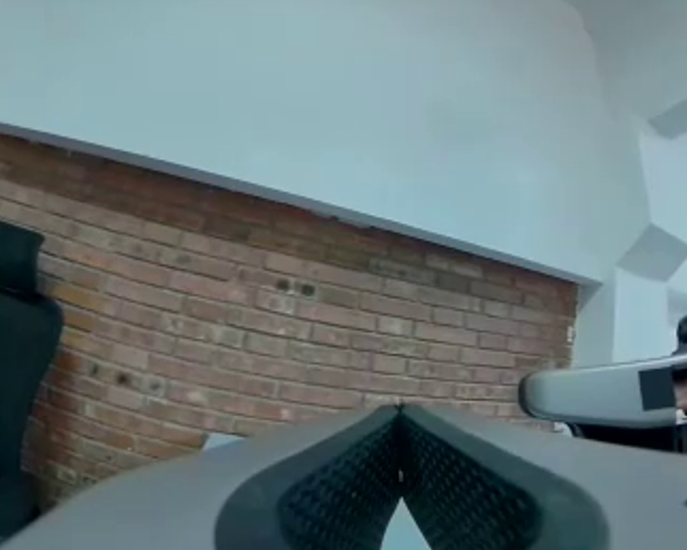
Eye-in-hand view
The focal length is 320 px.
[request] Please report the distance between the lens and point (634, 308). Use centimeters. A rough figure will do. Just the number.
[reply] 94
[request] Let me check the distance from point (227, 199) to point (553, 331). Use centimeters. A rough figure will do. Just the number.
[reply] 126
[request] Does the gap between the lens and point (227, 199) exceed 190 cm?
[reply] No.
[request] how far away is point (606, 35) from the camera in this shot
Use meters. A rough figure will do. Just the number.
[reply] 1.10
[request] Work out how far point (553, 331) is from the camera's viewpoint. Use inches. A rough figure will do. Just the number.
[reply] 43
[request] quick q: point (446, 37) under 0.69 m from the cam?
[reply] No.
